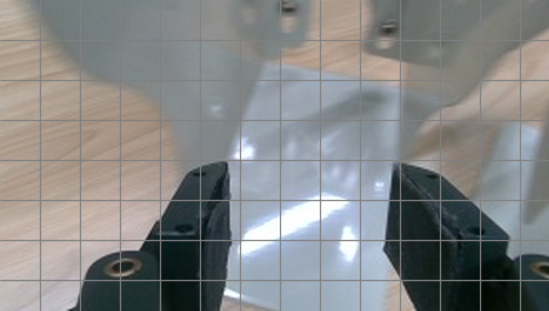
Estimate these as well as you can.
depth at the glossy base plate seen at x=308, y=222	19.2 cm
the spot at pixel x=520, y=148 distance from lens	22.3 cm
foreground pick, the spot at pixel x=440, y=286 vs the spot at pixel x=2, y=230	the spot at pixel x=440, y=286
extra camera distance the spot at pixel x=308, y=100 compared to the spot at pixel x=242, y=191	3.4 cm
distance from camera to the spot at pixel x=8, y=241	17.9 cm
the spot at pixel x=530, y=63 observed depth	26.2 cm
